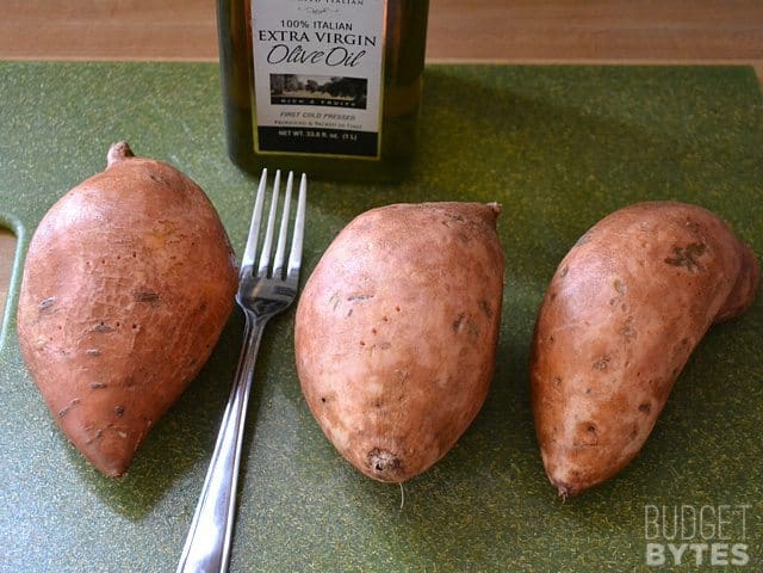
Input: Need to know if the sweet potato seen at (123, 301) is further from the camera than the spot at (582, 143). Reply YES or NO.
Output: NO
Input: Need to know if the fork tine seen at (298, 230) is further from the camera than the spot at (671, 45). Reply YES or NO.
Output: NO
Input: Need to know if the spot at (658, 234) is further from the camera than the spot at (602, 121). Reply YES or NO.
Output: NO
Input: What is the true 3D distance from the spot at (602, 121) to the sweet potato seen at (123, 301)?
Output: 30 centimetres
